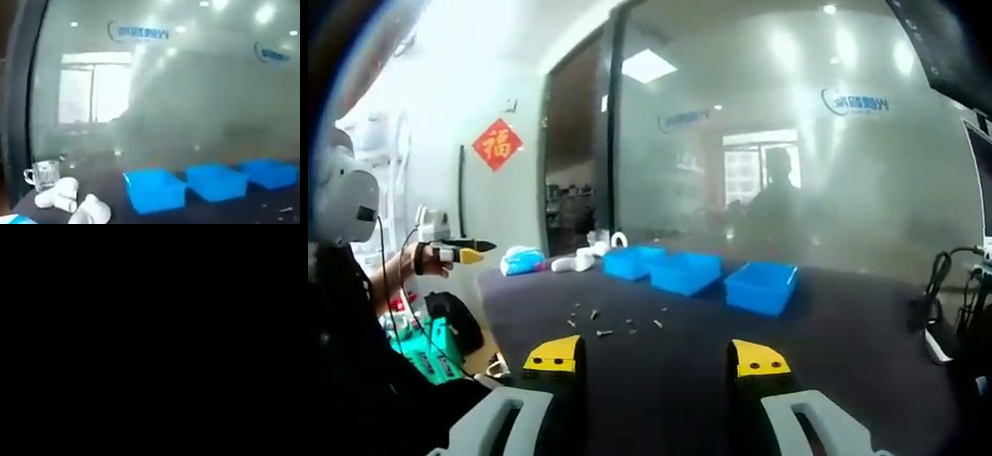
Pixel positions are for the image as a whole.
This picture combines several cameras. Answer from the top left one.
**Please tell me the depth of the point at (279, 202) as seen from the camera. Answer in cm.**
About 38.8 centimeters.

**Is the point at (159, 175) more than 100 centimeters from where the picture was taken? Answer yes or no.**
No.

**Between the point at (80, 77) and the point at (262, 217), which is further from where the shot was taken?**
It would be the point at (80, 77).

**For this photo, is the point at (109, 221) or the point at (102, 159) closer to the camera?**
It's the point at (109, 221).

**distance from camera to the point at (219, 113)? Answer in cm.**
Estimated at 82.3 centimeters.

